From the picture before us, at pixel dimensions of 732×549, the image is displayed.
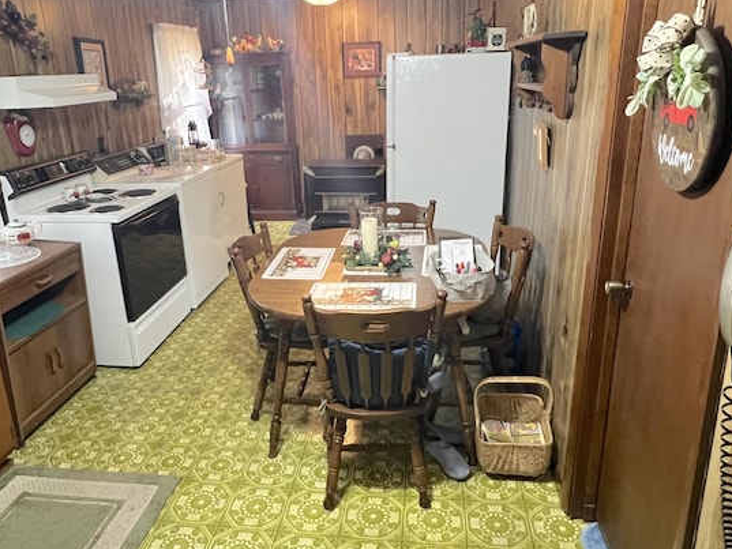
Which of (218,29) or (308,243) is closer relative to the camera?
(308,243)

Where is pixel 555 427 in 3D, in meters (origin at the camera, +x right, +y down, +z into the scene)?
(0.76, 0.62, 2.42)

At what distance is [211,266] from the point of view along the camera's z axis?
4.40 meters

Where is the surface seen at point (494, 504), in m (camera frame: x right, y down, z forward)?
(0.48, 0.86, 2.24)

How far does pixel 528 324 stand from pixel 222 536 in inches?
70.1

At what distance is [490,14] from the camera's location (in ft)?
15.9

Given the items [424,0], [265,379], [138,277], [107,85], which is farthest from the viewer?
[424,0]

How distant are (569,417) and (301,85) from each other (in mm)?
4856

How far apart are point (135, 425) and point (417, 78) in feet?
8.44

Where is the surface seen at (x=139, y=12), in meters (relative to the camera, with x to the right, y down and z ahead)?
(-1.85, -2.13, 4.67)

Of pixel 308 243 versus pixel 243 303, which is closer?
pixel 308 243

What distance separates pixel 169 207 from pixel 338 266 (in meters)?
1.56

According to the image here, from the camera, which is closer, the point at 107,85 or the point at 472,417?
the point at 472,417

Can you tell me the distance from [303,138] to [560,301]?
174 inches

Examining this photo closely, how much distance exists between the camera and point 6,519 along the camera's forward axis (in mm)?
2185

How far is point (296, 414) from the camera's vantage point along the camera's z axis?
2.84 metres

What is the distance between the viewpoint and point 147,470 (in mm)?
2448

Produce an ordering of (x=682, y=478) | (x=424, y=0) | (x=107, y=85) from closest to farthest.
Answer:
1. (x=682, y=478)
2. (x=107, y=85)
3. (x=424, y=0)

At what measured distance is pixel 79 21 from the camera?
385cm

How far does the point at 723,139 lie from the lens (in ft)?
3.83

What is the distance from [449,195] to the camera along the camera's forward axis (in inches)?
154

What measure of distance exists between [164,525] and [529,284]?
2046 mm

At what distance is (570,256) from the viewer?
2249mm
